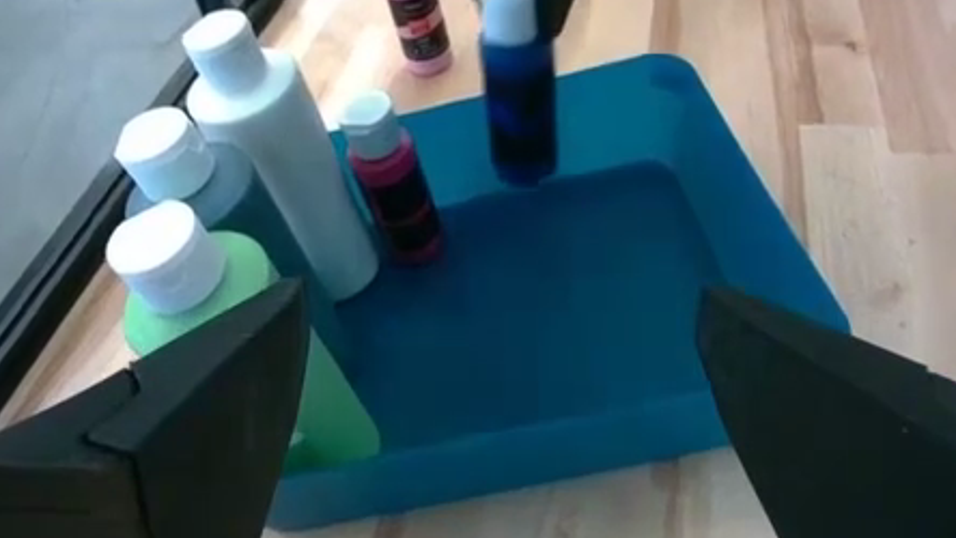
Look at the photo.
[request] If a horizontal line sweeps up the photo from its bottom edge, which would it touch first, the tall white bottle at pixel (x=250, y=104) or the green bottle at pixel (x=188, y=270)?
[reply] the green bottle
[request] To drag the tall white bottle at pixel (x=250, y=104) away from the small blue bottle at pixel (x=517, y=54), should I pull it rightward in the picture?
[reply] no
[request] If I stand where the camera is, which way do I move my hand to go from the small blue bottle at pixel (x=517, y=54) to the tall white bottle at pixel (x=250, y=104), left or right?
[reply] left
